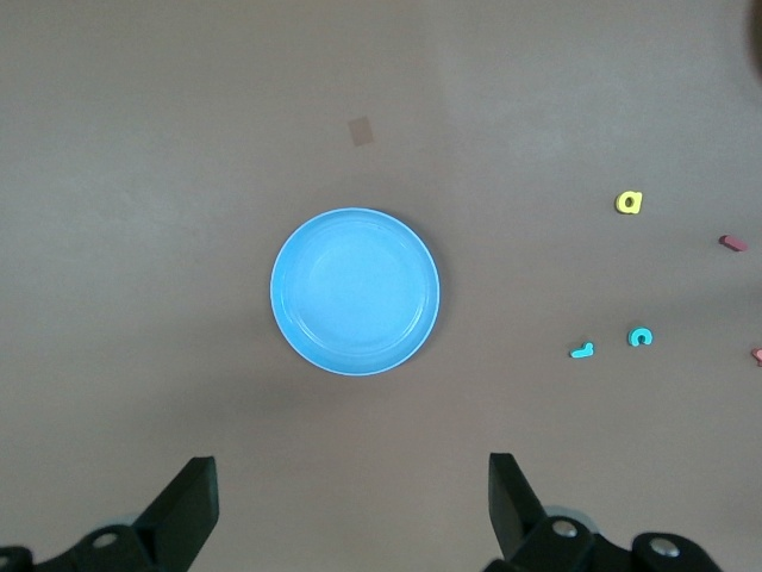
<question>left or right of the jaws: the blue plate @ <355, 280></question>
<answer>left</answer>
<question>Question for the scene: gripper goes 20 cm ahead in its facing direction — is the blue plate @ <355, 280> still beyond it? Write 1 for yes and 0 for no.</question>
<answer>1</answer>
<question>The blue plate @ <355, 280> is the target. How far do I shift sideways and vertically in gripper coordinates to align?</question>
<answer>2.5 cm left, then 4.1 cm up</answer>
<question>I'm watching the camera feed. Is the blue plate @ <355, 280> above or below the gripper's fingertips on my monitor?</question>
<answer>above</answer>
